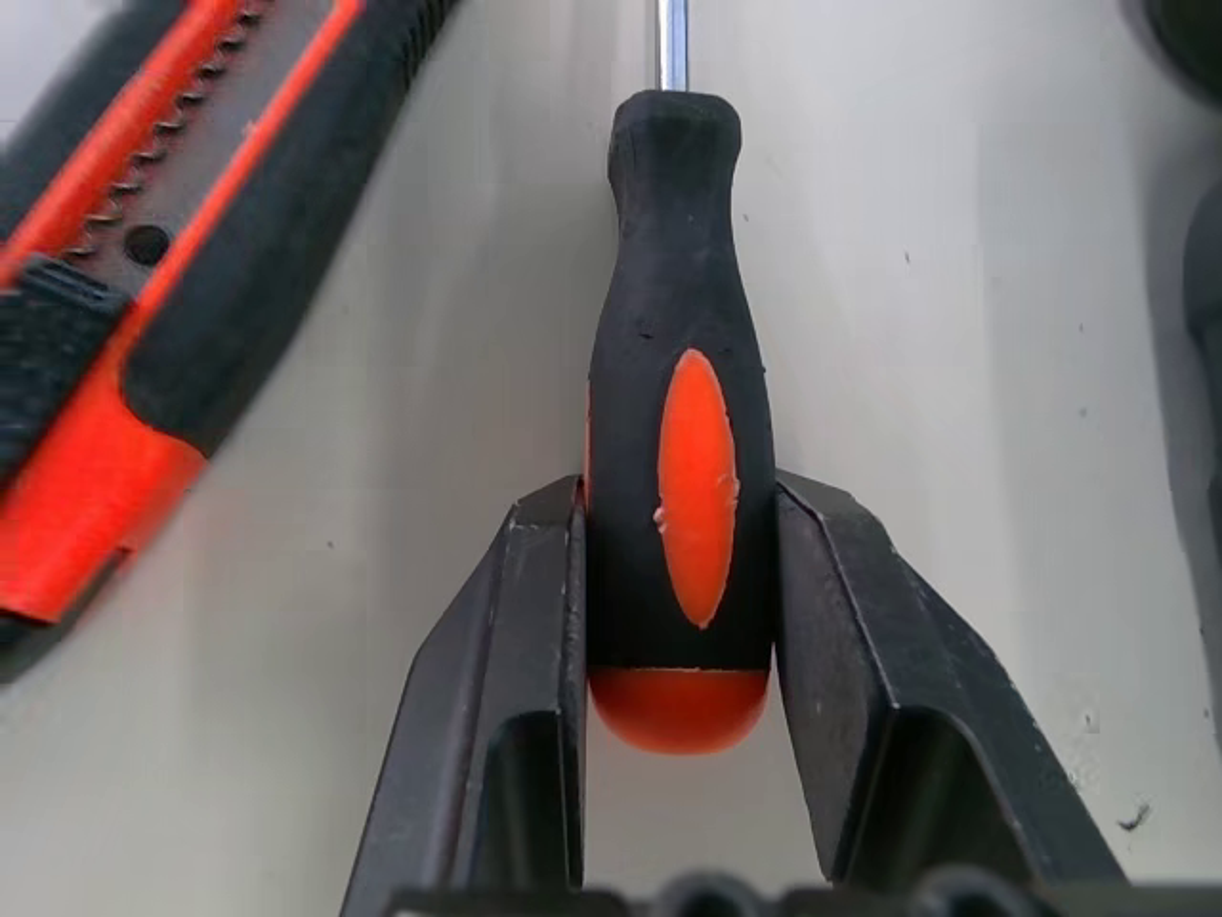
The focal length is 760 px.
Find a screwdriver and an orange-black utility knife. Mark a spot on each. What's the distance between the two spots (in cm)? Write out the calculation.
Screwdriver: at (682, 438), depth ≈ 8.1 cm
Orange-black utility knife: at (172, 247), depth ≈ 8.5 cm
Difference in the image plane ≈ 6.1 cm
Depth difference = 8.5 − 8.1 = 0.4 cm
Distance = √(difference in the image plane² + depth difference²) = √(6.1² + 0.4²) = 6.1 cm
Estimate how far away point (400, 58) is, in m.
0.10
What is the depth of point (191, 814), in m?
0.09
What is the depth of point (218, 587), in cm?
9.4
